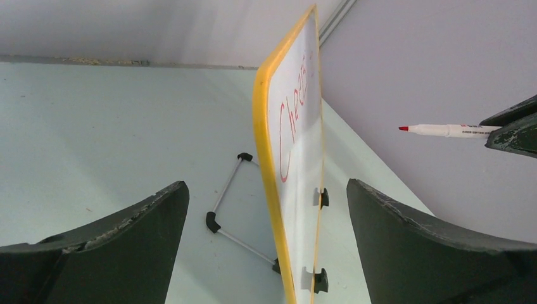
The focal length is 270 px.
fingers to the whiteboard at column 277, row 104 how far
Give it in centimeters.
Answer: 4.5
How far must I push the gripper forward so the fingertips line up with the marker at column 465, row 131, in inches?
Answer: 2.4
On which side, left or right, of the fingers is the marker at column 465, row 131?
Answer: right
